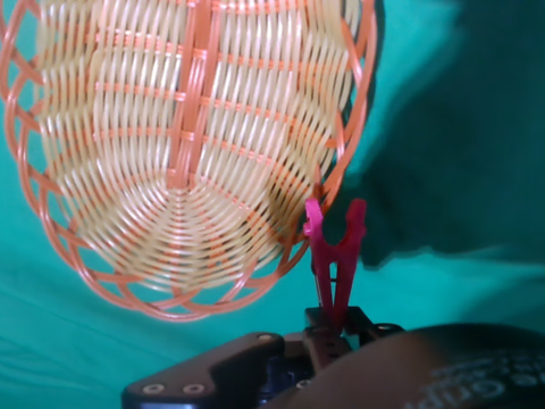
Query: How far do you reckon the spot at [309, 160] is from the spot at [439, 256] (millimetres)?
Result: About 90 millimetres
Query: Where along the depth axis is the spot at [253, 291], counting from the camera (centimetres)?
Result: About 25 centimetres
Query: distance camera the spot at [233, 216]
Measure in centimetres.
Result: About 26 centimetres
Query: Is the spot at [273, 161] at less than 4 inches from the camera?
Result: No
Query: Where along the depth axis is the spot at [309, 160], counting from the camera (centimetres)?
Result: About 22 centimetres
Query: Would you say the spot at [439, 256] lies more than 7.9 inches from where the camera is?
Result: Yes
